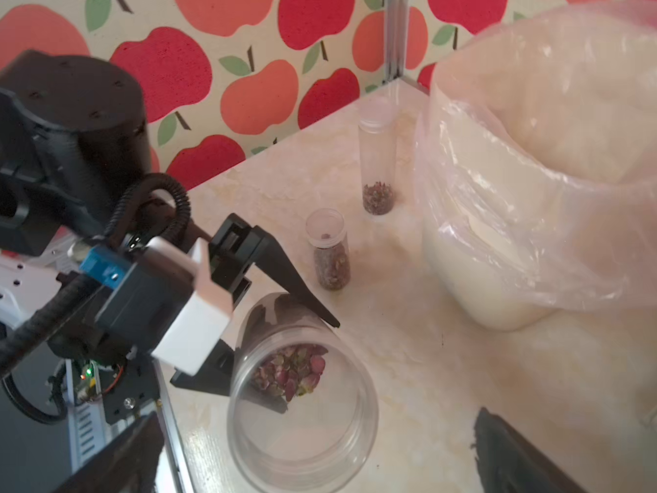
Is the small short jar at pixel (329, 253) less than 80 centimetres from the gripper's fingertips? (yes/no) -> Yes
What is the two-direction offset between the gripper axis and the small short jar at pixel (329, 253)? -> 1.6 centimetres to the right; 11.5 centimetres down
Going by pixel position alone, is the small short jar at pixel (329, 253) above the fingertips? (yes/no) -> Yes
